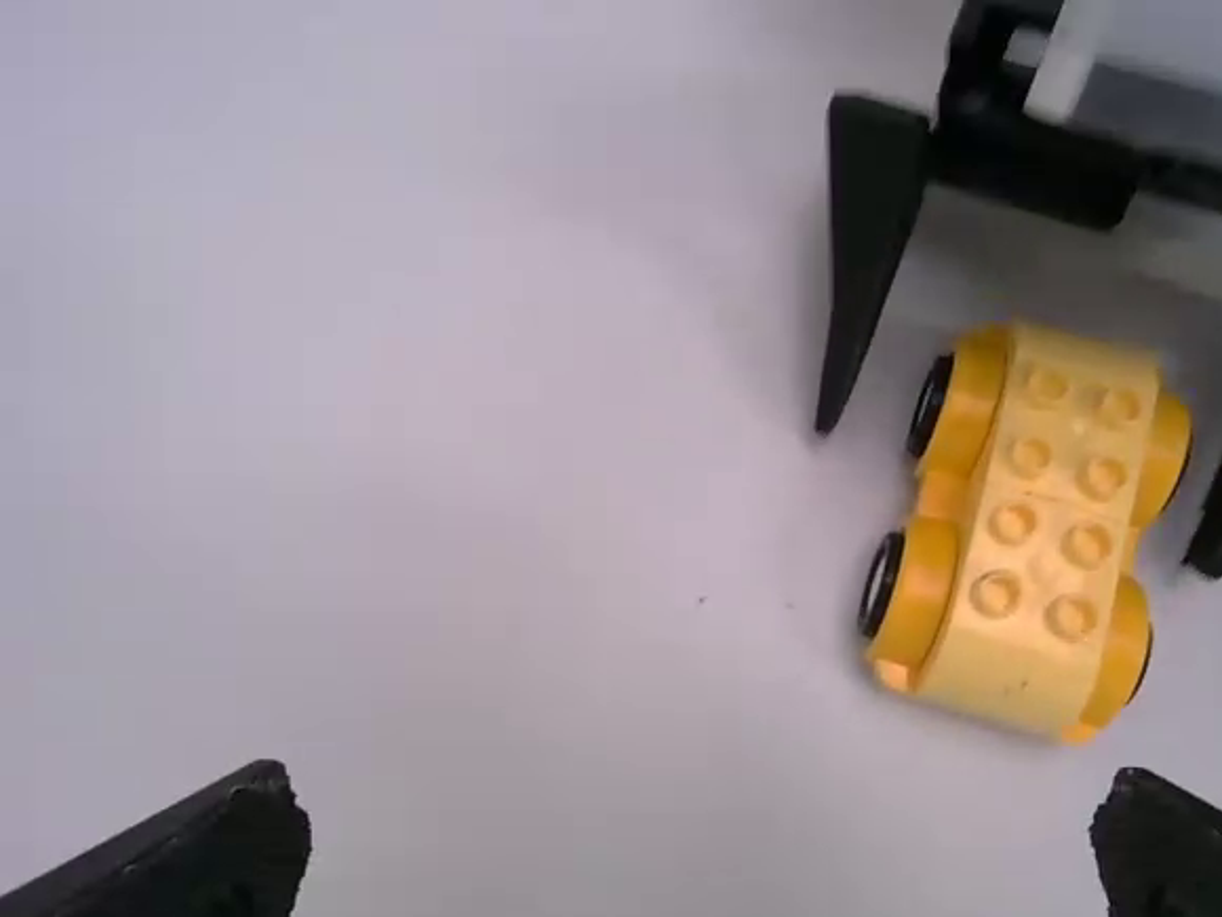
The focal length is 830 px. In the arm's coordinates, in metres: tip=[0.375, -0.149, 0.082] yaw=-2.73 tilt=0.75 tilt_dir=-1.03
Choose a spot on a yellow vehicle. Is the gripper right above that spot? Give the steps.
Yellow vehicle: pixel (1003, 606)
Where the gripper would land: (749, 780)
Offset right in the image ~ 0.056 m
Offset up in the image ~ 0.037 m
Image right, in the arm's axes = (cos(yaw), sin(yaw)) = (cos(-2.73), sin(-2.73)) = (-0.916, -0.400)
Image up, in the arm's axes = (-sin(yaw), cos(yaw)) = (0.400, -0.916)
Move = offset right * image right + offset up * image up = 0.056 * (-0.916, -0.400) + 0.037 * (0.400, -0.916) = (-0.036, -0.056) m
Target = tip + move = (0.375, -0.149) + (-0.036, -0.056) = (0.339, -0.205) m
Distance to move = sqrt((-0.036)**2 + (-0.056)**2) = 0.067 m
Lined up (within 0.02 m)? 0.067 >= 0.02, so no
